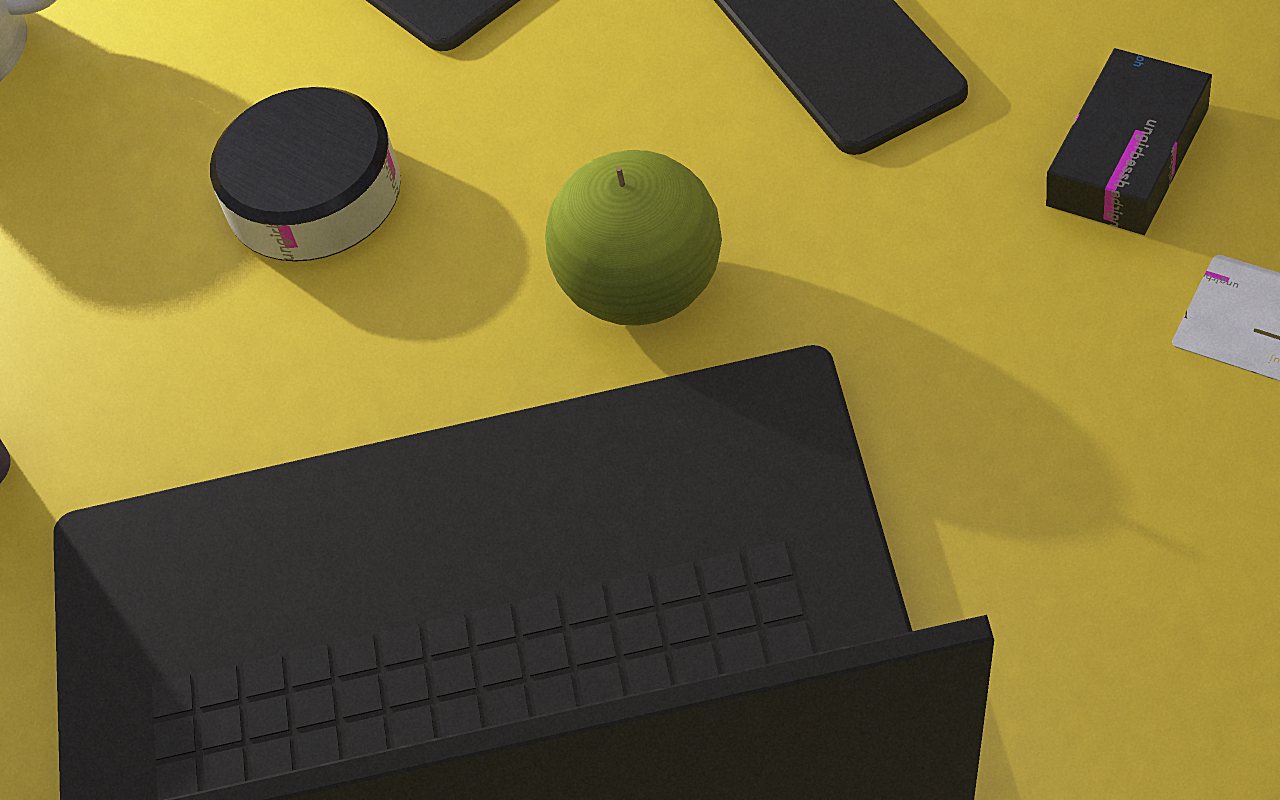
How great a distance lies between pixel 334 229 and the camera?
1030 mm

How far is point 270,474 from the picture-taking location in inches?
37.95

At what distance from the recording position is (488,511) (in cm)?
93.8

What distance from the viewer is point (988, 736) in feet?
2.826

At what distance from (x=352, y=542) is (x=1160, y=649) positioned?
33.1 centimetres

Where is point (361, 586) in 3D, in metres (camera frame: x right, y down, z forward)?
(-0.115, 0.077, 0.925)

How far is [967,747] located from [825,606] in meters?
0.163

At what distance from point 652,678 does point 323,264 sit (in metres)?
0.283

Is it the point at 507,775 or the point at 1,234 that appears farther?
the point at 1,234

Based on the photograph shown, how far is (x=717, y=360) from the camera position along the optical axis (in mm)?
983

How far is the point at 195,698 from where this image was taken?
35.59 inches

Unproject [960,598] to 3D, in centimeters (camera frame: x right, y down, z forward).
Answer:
(12.8, 7.9, 89.8)

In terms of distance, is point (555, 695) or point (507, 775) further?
point (555, 695)

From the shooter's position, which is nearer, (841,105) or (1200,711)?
(1200,711)

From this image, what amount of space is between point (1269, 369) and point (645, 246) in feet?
0.876

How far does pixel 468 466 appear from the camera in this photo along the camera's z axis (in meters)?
0.953

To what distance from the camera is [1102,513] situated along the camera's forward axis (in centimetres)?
91.2

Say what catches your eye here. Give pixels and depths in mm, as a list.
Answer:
- box (1128, 141): 992 mm
